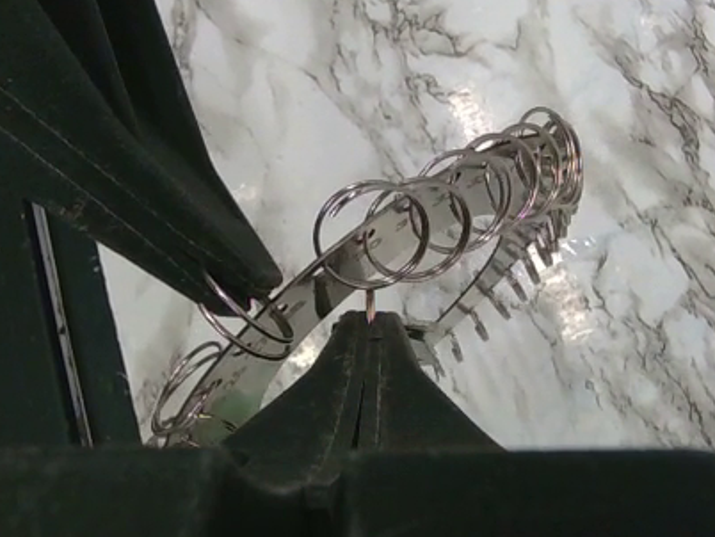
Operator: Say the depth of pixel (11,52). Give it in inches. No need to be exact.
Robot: 4 in.
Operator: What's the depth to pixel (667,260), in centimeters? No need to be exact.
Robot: 31 cm.
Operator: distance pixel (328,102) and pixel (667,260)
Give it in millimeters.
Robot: 191 mm.
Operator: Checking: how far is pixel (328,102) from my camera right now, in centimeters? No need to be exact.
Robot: 38 cm.
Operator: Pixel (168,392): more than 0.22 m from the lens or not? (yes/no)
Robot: Yes.
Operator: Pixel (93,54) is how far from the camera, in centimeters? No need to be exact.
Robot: 12 cm.
